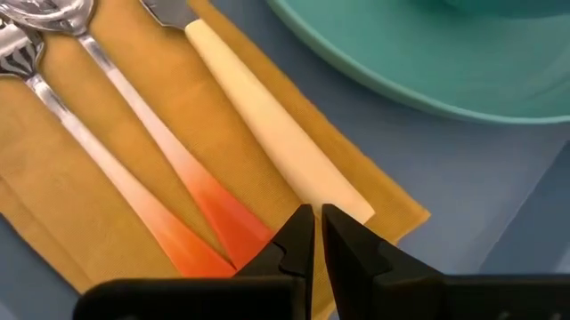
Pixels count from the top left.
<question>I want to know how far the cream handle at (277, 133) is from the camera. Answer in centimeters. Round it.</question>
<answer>12 centimeters</answer>
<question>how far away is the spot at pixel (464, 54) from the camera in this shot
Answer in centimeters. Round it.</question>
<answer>15 centimeters</answer>
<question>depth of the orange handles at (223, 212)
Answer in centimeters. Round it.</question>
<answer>11 centimeters</answer>
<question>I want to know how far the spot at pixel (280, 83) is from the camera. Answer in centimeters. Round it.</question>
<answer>13 centimeters</answer>
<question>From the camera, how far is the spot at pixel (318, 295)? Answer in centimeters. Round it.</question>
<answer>11 centimeters</answer>
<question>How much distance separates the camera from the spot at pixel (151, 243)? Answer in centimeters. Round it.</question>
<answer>11 centimeters</answer>
